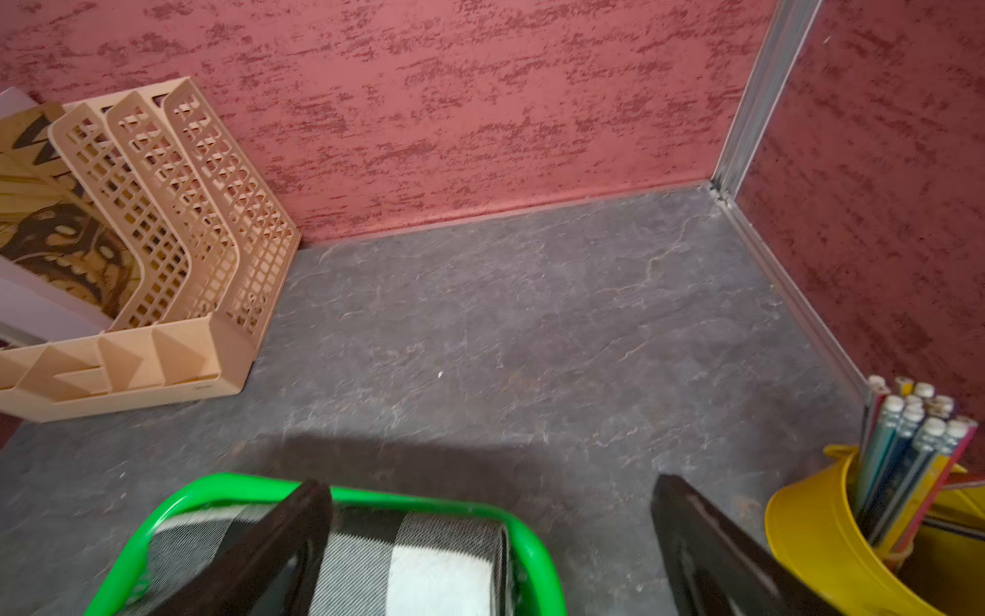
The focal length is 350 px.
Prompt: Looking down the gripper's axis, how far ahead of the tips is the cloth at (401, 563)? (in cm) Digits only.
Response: 7

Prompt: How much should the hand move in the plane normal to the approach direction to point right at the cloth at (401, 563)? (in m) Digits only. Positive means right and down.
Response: (-0.06, 0.15)

